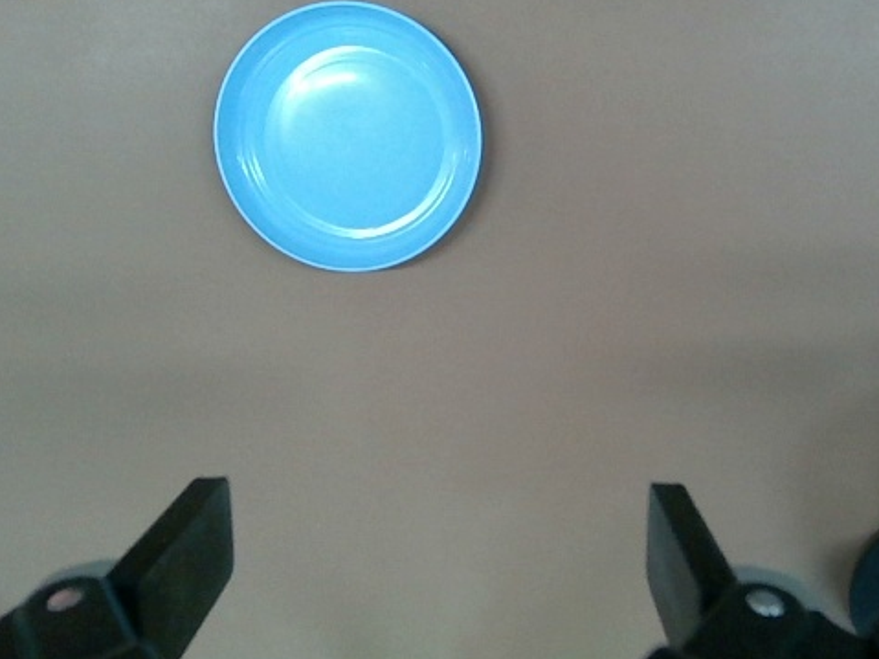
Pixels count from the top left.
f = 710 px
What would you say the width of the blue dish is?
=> I'd say 20.3 centimetres.
